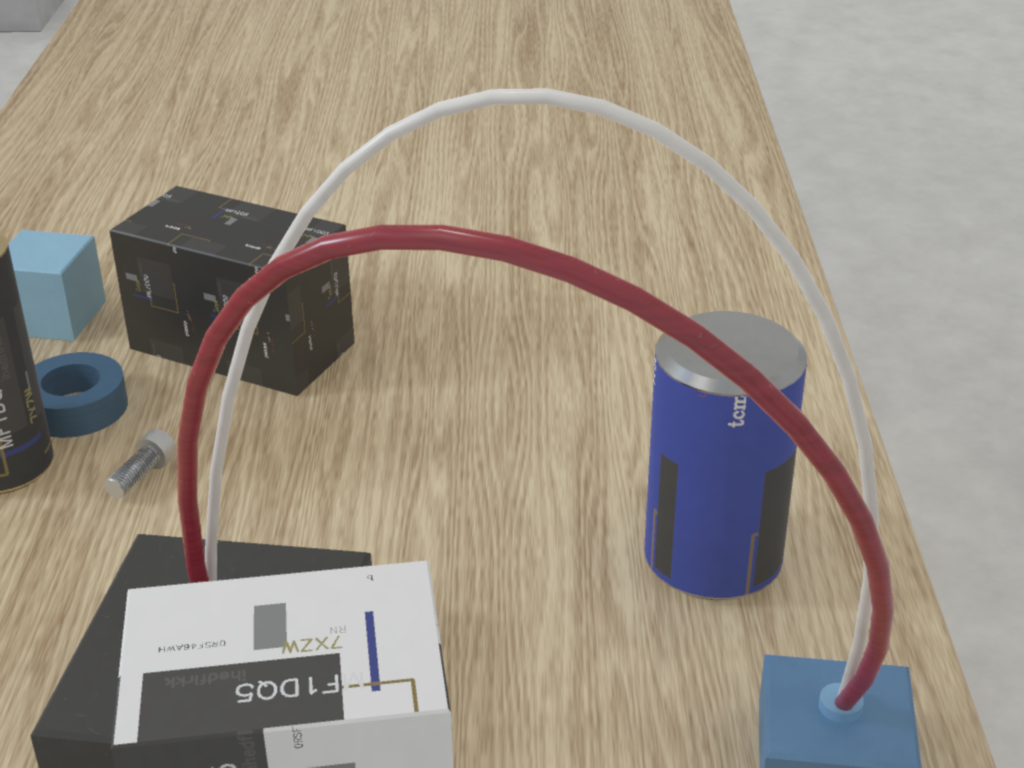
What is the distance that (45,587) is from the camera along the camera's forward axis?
708 mm

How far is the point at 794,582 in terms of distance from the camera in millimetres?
707

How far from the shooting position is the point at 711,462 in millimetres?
650

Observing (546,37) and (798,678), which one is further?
(546,37)

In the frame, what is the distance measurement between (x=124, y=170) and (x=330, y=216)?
0.17m

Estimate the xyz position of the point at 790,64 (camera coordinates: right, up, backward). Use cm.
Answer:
(54.8, 62.9, -295.0)

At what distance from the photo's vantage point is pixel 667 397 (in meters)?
0.65

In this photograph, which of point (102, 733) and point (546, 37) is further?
point (546, 37)

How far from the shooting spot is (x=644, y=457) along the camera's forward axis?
0.79 meters

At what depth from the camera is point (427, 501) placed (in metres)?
0.76

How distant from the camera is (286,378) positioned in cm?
83.6

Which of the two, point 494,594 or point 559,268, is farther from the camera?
point 494,594

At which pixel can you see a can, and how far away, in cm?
(720, 462), 64.9 cm

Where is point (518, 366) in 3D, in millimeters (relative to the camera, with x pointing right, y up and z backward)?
(4, 10, -865)

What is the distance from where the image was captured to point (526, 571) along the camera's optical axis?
71.5cm

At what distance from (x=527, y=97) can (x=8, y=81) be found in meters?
2.69

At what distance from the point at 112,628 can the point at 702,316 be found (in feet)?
0.95

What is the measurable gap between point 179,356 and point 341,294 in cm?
10.1
